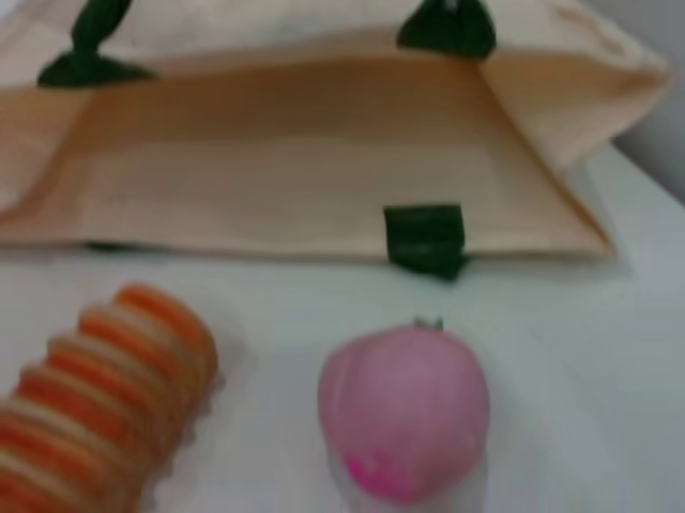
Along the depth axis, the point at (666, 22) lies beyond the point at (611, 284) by 3 inches.
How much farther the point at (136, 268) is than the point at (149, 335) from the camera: 3 inches.
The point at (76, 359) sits 9 inches from the camera.
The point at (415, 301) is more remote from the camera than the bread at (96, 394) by 3 inches.
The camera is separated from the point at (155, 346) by 9 inches.
